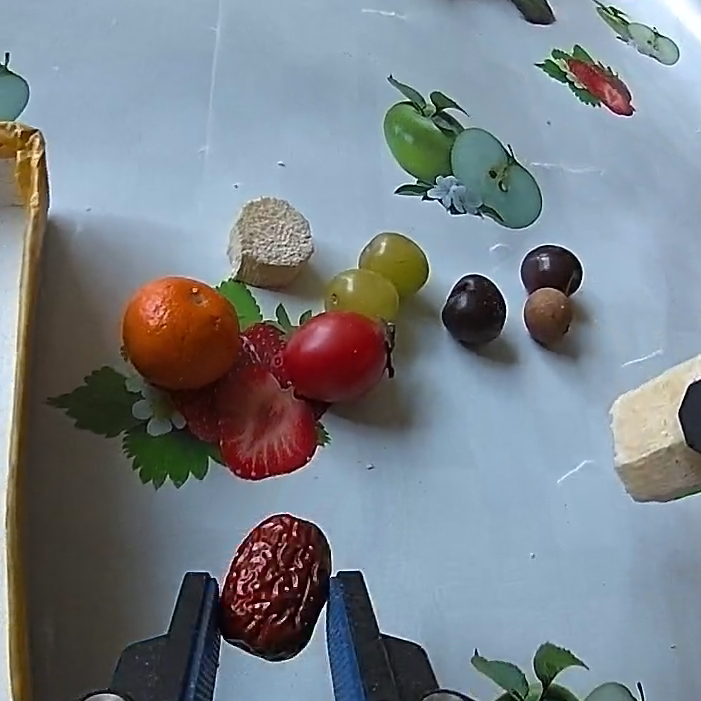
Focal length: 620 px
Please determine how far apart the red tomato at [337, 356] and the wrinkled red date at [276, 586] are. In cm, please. 9.3 cm.
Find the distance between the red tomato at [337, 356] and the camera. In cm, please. 18.9 cm.
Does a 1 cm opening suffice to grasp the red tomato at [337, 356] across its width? Nope.
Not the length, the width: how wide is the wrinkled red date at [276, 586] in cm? 2.0 cm.
